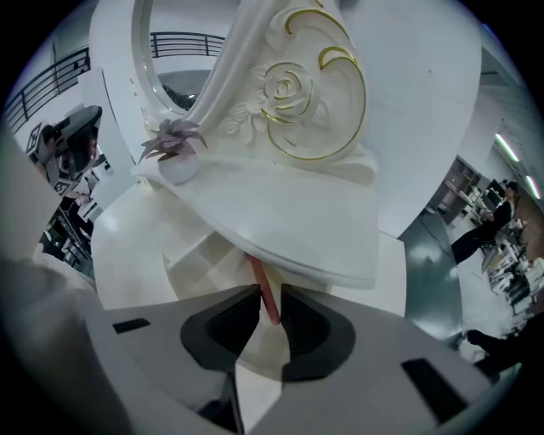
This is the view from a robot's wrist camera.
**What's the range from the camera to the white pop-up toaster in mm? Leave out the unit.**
not found

**So how far is the spot at pixel (x=284, y=251) from the spot at pixel (x=220, y=161) in mm? Leave out the unit.**
187

